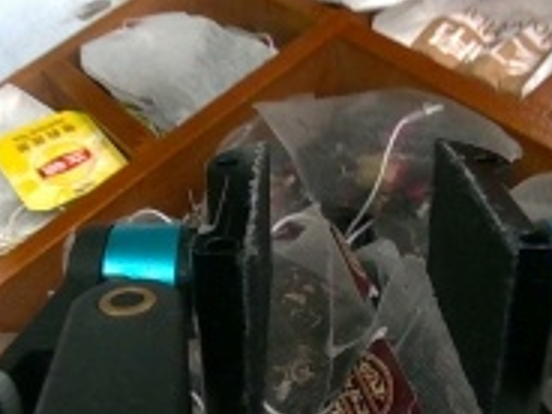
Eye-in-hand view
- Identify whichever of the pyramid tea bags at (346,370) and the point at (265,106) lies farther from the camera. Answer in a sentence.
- Of the pair the pyramid tea bags at (346,370) and the point at (265,106), the one farther out is the point at (265,106).
